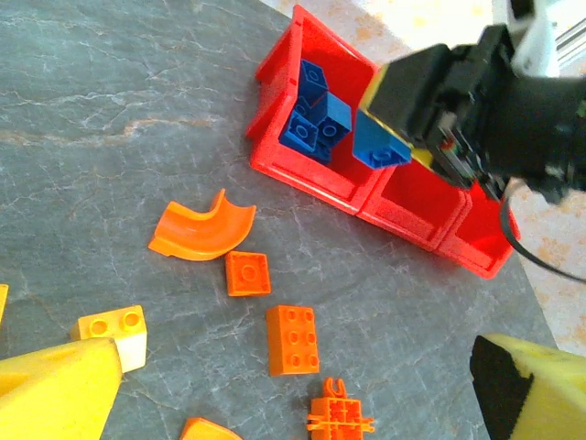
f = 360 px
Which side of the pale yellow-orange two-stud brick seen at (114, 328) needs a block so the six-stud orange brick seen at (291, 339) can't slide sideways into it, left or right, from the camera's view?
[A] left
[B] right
[B] right
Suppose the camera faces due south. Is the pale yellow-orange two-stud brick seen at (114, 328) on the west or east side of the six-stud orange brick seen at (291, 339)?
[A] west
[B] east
[B] east
